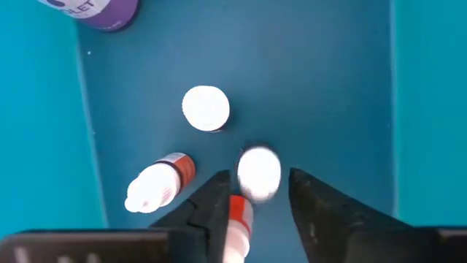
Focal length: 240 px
To grasp the bottle located at (163,179), the gripper must open about 0.7 inches.
The z-distance from the camera to the bottle located at (163,179) is 3.8 inches.
